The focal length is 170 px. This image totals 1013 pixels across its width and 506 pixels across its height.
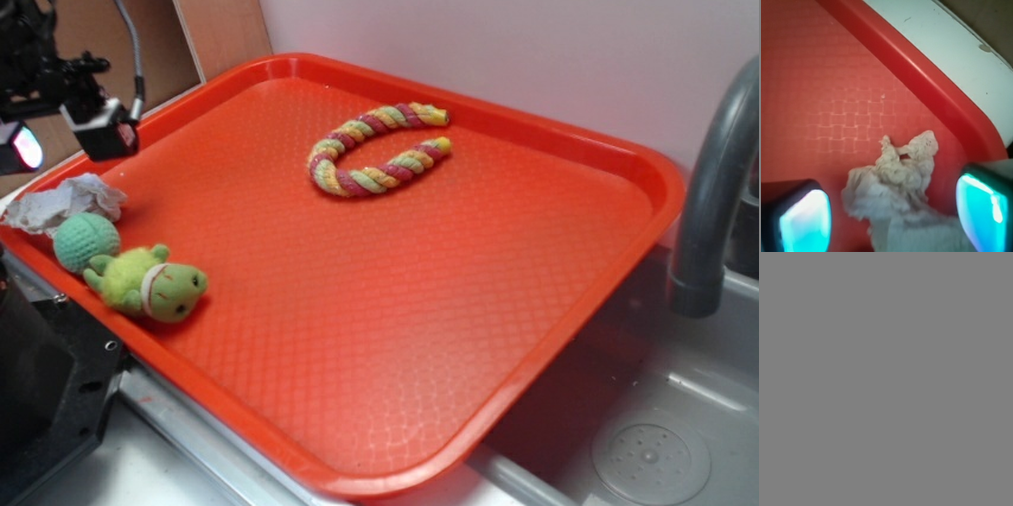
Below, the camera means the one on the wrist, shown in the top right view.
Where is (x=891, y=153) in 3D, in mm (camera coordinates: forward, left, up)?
(103, -2, -16)

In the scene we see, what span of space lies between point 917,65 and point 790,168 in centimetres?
10.2

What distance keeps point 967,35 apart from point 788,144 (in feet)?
0.485

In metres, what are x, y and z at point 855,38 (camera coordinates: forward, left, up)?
(0.119, 0.022, 0.060)

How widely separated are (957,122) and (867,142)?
2.21 inches

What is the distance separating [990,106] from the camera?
117 mm

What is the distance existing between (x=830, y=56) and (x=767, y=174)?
0.090 m

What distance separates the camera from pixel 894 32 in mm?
99

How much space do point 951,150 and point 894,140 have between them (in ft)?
0.120

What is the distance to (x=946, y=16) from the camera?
0.126 m

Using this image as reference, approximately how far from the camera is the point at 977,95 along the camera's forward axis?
0.118 metres

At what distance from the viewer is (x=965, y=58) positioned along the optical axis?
12.2 cm

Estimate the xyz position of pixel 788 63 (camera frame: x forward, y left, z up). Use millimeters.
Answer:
(120, 69, 44)

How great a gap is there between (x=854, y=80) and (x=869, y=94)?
1.4 cm

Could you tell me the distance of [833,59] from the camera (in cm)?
11.9

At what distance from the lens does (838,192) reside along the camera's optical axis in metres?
0.108

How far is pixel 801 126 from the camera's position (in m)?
0.114

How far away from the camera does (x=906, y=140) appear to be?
11.0 cm
